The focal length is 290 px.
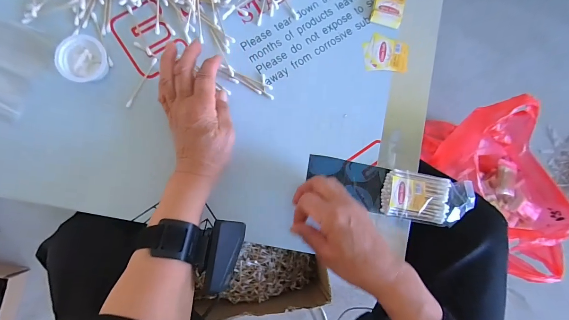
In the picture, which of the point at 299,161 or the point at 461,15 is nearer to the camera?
the point at 299,161

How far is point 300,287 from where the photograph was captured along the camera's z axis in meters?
0.75

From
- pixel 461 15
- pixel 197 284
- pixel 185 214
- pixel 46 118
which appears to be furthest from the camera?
pixel 461 15

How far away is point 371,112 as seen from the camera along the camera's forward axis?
0.39m

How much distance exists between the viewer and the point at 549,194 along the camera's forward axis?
74.5cm

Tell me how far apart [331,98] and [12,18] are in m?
0.40

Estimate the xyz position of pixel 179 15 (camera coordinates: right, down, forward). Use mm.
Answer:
(-135, -186, 366)

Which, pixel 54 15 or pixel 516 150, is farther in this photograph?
pixel 516 150

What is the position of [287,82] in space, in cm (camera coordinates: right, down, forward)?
(0.3, -10.2, 37.9)

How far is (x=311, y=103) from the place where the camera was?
380mm

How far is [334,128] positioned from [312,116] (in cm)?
3.3

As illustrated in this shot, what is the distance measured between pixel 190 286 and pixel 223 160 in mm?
131

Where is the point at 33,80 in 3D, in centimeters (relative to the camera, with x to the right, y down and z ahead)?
(-30.2, -9.6, 34.1)

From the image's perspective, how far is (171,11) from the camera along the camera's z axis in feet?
1.20

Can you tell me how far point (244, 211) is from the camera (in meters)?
0.37

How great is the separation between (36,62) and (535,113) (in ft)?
2.98

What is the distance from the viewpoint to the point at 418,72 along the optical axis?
39.6 centimetres

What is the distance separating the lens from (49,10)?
1.133ft

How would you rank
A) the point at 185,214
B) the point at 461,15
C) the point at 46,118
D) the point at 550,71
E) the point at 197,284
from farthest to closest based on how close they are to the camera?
the point at 461,15 → the point at 550,71 → the point at 197,284 → the point at 46,118 → the point at 185,214

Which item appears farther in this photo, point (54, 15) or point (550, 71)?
point (550, 71)

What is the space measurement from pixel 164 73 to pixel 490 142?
0.80 meters

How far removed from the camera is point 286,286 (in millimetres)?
741

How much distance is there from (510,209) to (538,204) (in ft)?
0.32
